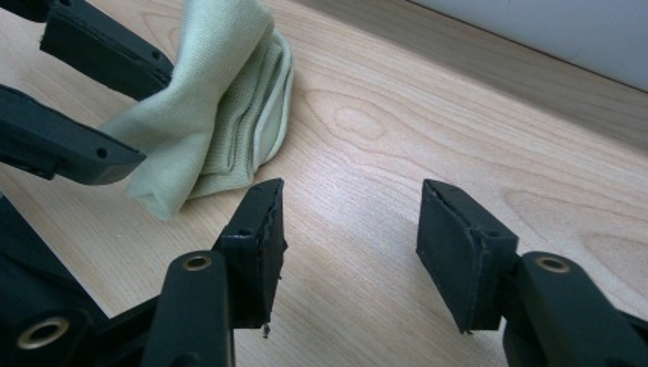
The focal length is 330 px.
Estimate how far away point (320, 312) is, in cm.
12.5
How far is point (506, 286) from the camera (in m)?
0.069
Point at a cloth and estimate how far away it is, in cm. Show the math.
Location: (205, 127)
Edges: (169, 83), (274, 153)
Span in pixels = √((274 − 169)² + (153 − 83)²) = 126 px
True span ≈ 5.1 cm
Depth = focal length × true span ÷ span in pixels = 330 × 5.1 ÷ 126 = 13.4 cm
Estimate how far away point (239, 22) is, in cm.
12.3
